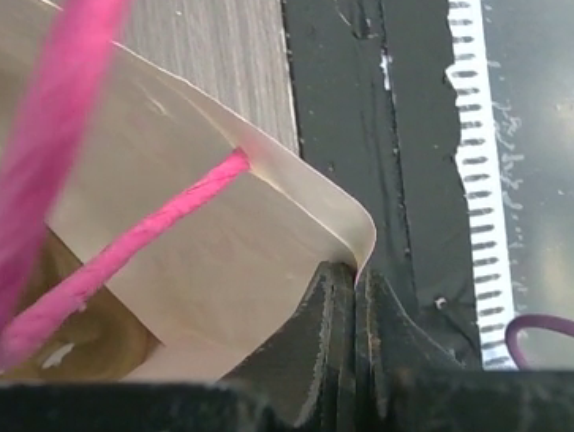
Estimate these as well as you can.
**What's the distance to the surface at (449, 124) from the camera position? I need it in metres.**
0.382

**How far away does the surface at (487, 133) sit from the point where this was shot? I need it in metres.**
0.387

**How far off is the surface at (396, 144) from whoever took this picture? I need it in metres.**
0.377

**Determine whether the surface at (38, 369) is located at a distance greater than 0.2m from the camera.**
Yes

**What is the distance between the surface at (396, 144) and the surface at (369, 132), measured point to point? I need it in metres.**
0.019

